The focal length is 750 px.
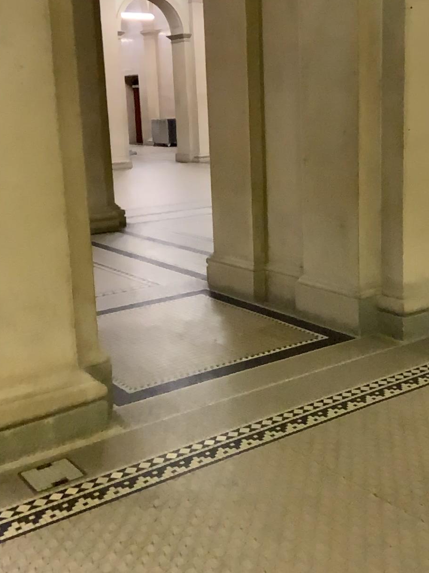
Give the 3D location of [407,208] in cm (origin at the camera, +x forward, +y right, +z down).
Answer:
(444, 116, -47)

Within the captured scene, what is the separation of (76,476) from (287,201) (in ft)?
8.43

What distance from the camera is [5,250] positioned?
3138mm

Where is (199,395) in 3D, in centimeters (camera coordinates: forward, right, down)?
(376, -7, 54)

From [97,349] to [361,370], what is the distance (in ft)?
4.52

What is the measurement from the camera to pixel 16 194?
3122 millimetres

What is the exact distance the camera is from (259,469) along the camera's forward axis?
297cm

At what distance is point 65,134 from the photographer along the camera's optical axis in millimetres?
3198

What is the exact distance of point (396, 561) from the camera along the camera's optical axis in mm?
2345

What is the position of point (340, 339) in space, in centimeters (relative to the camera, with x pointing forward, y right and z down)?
(451, 76, 32)

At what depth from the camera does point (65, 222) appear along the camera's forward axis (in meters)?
3.26

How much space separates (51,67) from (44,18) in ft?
0.65

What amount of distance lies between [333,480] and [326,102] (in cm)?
253

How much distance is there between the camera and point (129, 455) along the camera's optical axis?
3.15 m

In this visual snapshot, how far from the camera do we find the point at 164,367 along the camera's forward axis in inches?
164

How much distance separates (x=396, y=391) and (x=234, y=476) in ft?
3.70

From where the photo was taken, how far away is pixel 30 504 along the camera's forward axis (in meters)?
2.80

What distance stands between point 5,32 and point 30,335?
126cm
